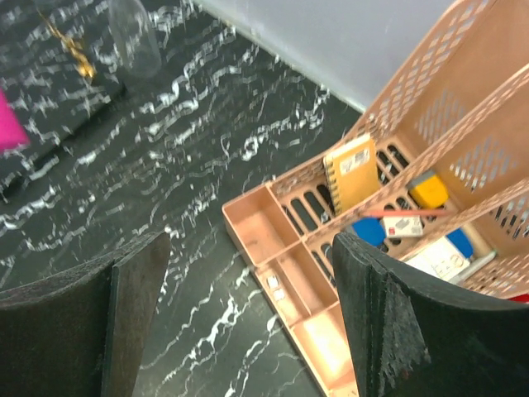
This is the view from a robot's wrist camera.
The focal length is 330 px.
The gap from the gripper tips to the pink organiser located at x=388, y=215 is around 37.2 cm.
